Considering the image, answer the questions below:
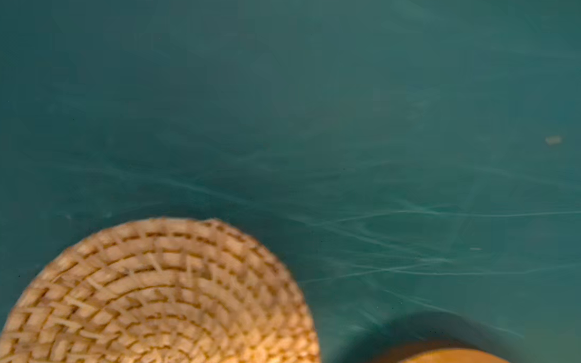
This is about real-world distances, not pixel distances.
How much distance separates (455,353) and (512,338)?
0.035m

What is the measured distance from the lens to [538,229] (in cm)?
15.8

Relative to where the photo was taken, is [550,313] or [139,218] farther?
[550,313]

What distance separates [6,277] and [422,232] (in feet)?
0.487

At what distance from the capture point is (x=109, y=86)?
0.383 feet

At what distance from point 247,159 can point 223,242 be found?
0.029m

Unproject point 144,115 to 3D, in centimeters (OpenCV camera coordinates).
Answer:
(-5.0, -2.0, 11.9)

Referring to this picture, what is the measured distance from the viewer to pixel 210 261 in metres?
0.118

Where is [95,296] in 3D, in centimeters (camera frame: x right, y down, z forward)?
(-6.4, 3.5, 10.8)

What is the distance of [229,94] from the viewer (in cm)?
12.7

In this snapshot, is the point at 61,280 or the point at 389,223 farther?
the point at 389,223

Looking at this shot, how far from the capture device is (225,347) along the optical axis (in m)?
0.118

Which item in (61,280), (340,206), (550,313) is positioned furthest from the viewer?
(550,313)

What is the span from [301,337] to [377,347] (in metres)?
0.033

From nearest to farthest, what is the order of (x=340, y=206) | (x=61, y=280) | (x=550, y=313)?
1. (x=61, y=280)
2. (x=340, y=206)
3. (x=550, y=313)

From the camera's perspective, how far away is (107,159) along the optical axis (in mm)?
115

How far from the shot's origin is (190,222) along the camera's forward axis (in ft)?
0.386

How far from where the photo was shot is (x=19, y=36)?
111mm

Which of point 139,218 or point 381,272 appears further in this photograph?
point 381,272

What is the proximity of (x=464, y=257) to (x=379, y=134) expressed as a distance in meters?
0.059

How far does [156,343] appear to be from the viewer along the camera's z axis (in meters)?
0.112

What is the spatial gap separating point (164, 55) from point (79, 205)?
0.055m

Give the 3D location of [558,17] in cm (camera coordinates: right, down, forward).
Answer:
(11.3, -6.4, 16.5)
